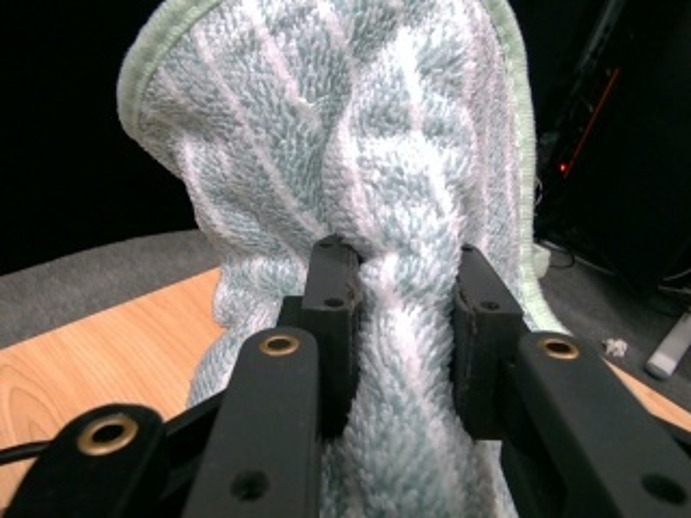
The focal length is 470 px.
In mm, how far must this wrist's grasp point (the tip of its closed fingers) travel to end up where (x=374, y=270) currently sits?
24

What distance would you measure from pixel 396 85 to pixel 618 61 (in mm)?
1874

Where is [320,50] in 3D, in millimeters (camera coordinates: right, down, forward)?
(-5, -39, 89)

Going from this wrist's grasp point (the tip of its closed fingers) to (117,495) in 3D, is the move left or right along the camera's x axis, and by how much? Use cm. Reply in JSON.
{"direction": "left", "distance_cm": 3.4}

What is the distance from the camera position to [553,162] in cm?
182.9

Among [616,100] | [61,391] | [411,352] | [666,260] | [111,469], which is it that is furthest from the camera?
[616,100]

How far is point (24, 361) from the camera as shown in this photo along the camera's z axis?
391 millimetres

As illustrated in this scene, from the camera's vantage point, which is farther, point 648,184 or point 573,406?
point 648,184

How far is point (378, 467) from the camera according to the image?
7.7cm

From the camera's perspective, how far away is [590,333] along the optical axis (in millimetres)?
1500

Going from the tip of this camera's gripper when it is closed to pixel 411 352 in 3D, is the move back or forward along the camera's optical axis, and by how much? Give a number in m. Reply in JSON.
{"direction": "back", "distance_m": 0.031}

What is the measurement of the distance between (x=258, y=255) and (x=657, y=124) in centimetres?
172.7

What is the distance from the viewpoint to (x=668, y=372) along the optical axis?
136.8cm

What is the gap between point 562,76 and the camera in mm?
1655

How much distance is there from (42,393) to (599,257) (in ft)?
6.232

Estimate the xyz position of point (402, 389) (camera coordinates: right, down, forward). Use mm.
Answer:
(10, 22, 79)

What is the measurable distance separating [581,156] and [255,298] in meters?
1.971

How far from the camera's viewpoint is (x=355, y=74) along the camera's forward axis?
0.296ft

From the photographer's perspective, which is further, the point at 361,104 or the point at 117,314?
the point at 117,314

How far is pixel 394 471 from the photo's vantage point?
0.250 feet

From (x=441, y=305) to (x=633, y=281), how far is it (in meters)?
1.742

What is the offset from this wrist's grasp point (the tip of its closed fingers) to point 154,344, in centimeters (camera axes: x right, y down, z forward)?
(-18.2, 7.0, 31.0)

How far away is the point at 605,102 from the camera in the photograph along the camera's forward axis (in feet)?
5.430

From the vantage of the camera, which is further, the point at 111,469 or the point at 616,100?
the point at 616,100

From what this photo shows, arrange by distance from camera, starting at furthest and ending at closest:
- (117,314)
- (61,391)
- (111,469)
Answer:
(117,314), (61,391), (111,469)

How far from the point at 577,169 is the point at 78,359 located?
6.130 feet

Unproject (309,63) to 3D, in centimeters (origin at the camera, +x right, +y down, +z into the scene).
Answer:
(-0.7, -3.7, 8.9)
